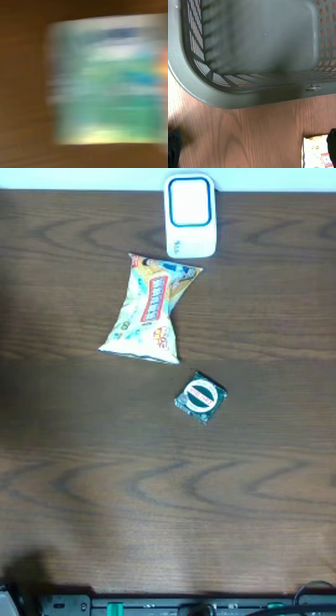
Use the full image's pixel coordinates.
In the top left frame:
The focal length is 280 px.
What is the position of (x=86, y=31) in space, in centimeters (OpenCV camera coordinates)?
(0.1, -3.3, 18.5)

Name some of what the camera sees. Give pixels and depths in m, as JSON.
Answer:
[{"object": "teal packet", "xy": [109, 80], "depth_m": 0.194}]

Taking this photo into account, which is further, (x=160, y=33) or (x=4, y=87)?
(x=160, y=33)

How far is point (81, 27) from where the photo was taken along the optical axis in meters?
0.184

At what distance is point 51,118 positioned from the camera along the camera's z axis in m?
0.185

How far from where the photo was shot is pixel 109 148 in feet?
0.665

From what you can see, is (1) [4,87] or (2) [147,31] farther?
(2) [147,31]

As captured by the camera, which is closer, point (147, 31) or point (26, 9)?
point (26, 9)

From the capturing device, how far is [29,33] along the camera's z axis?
0.175 m

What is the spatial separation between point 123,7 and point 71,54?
0.152ft

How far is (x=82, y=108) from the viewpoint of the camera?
191mm

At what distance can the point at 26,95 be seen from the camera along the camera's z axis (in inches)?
7.01

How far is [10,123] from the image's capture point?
176 millimetres

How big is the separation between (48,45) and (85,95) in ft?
0.134

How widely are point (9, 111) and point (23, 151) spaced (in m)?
0.028

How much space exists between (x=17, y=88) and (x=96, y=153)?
71mm

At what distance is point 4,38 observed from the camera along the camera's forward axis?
0.170 meters

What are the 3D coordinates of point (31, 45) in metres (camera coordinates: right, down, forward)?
(-0.033, -0.024, 0.176)
